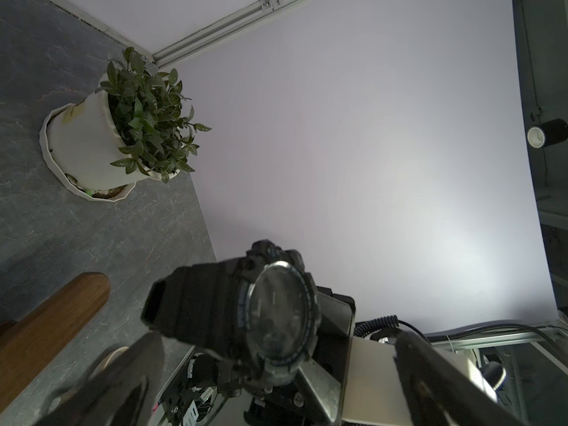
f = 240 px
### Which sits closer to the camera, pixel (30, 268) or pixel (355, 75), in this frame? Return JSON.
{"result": "pixel (30, 268)"}

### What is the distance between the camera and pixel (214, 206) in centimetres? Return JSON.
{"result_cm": 77.6}

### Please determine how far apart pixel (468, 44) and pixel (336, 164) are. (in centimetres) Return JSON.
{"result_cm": 42.8}

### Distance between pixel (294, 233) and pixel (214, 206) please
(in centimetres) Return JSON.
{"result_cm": 27.5}

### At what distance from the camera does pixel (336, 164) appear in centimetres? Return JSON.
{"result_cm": 73.3}

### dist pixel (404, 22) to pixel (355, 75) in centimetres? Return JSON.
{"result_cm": 16.5}

